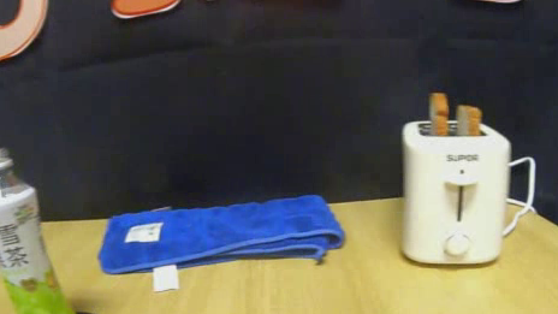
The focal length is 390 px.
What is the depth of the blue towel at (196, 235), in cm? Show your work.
Physical size ≈ 38.0 cm
Opposite edges: (103, 242), (340, 225)
Size in the image = √((340 - 103)² + (242 - 225)²) = 238 px
Depth = focal length × physical size / size in the image = 390 × 38.0 / 238 = 62.3 cm
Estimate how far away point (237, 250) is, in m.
0.55
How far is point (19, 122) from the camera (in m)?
0.63
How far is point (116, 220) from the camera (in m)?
0.66
